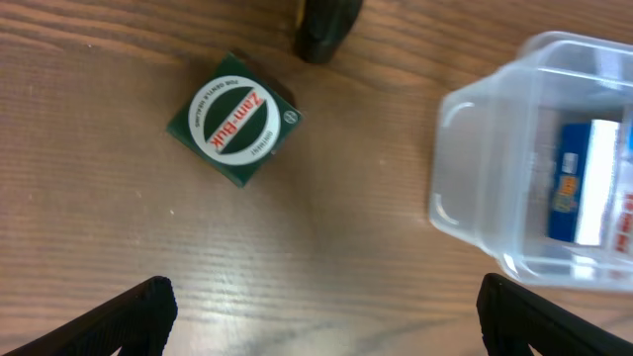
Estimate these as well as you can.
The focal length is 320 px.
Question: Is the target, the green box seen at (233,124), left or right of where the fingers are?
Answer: Left.

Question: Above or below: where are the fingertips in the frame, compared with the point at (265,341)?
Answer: Above.

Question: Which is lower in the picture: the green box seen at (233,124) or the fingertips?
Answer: The fingertips.

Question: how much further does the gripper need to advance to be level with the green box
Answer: 0.127 meters.

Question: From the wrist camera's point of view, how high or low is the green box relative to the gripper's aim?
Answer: 0.014 meters up.

